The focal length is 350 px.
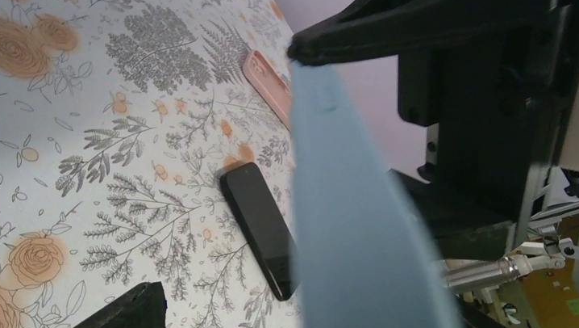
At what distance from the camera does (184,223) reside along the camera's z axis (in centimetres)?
29.2

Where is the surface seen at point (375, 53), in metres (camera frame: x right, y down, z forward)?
(0.025, -0.033, 0.105)

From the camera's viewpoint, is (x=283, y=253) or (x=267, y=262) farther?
(x=283, y=253)

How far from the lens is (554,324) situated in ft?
16.79

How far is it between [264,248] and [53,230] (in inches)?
8.02

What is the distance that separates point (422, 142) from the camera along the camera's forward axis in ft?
2.95

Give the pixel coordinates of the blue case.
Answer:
[356, 224]

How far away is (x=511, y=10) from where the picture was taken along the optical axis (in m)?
0.11

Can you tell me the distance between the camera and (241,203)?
356 millimetres

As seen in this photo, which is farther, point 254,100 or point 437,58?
point 254,100

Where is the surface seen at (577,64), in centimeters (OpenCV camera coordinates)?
(10.5, -3.6, 13.1)

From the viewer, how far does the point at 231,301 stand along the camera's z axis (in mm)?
300

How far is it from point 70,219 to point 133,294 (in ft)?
0.55

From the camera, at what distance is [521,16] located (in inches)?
4.29

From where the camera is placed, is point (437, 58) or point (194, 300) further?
point (194, 300)

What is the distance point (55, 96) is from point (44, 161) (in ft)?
0.17

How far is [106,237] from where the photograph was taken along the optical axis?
8.97 inches

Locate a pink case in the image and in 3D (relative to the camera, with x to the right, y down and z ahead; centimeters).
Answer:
[267, 75], at (-3.6, -14.2, 56.8)

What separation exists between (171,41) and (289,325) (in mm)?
330
